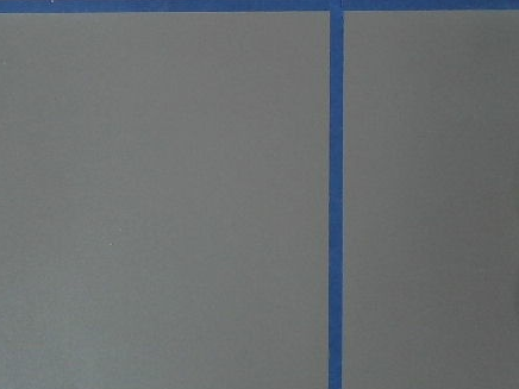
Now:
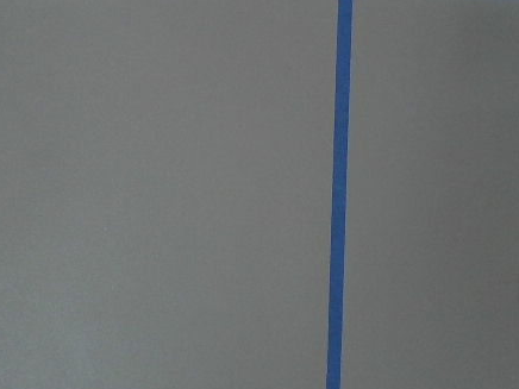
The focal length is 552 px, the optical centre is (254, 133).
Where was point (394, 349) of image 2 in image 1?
[394, 356]
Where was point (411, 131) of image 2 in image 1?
[404, 143]
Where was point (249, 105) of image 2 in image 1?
[246, 121]
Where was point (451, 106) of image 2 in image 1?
[443, 117]
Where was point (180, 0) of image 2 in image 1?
[178, 23]
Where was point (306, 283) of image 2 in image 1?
[306, 293]
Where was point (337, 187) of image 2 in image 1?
[334, 199]
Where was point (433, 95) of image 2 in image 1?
[425, 107]
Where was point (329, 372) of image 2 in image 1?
[331, 380]
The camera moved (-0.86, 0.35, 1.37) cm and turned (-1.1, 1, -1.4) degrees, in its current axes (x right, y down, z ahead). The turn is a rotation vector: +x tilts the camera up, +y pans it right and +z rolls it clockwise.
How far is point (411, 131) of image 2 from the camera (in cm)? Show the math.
Match in image 1: (404, 143)
Lens distortion: small
Corrected for the turn = (404, 143) rotated by (1.1, -1, 1.4) degrees = (394, 136)
Shift in x = 394 - 411 = -17 px
Pixels from centre = 394 - 254 = 140 px
Depth = (focal length * move right - pixels from centre * move ahead) / shift = (552 * (-0.86) - 140 * 1.37) / (-17) = (-474.72 - 191.8) / (-17) = -666.52 / (-17) = 39.2 cm
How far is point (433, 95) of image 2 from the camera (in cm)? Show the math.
Match in image 1: (425, 107)
Lens distortion: small
Corrected for the turn = (425, 107) rotated by (1.1, -1, 1.4) degrees = (415, 101)
Shift in x = 415 - 433 = -18 px
Pixels from centre = 415 - 254 = 161 px
Depth = (focal length * move right - pixels from centre * move ahead) / shift = (552 * (-0.86) - 161 * 1.37) / (-18) = (-474.72 - 220.57) / (-18) = -695.29 / (-18) = 38.6 cm
